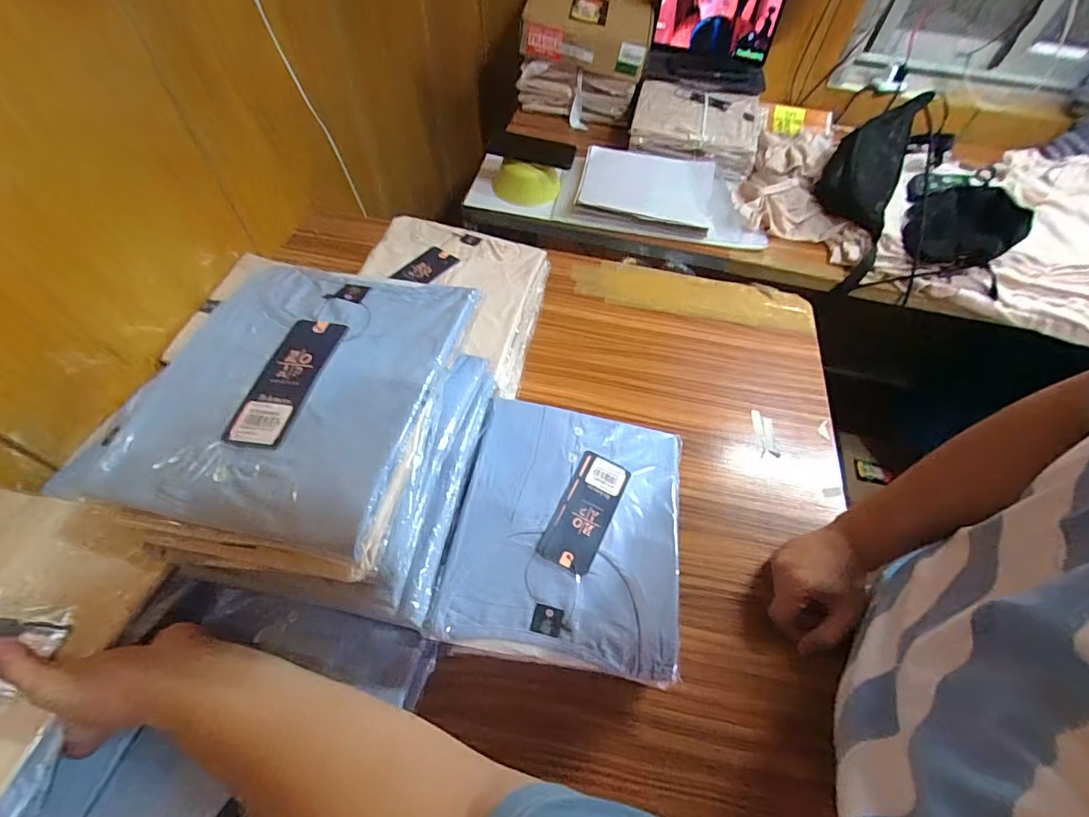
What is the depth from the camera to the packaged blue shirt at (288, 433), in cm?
37.0
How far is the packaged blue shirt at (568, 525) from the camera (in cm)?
46.0
